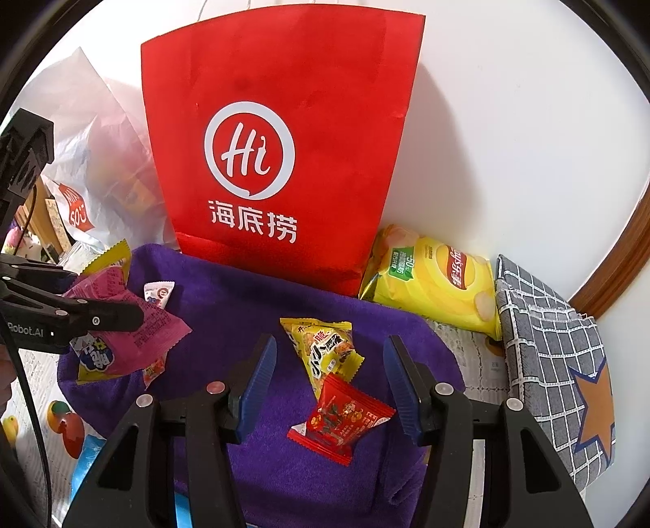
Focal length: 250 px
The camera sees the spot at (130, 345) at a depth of 122 mm.
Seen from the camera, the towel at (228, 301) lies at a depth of 248 mm.
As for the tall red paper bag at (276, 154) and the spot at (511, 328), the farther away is the spot at (511, 328).
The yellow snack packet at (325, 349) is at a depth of 179 mm.
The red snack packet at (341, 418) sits 153 mm from the camera.
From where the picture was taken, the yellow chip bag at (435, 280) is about 255 mm away.
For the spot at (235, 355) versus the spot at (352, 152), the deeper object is the spot at (235, 355).
